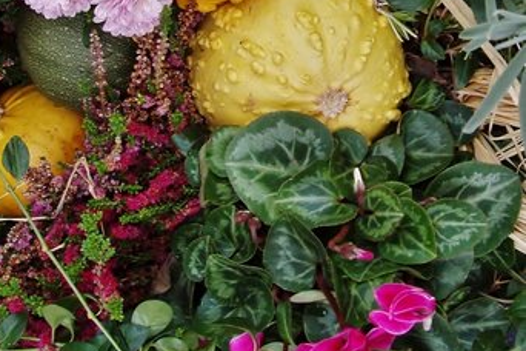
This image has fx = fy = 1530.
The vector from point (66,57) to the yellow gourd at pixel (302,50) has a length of 11.1 centimeters.
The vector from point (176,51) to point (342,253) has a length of 12.2 centimeters.
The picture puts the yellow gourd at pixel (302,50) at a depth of 67.1 centimeters.
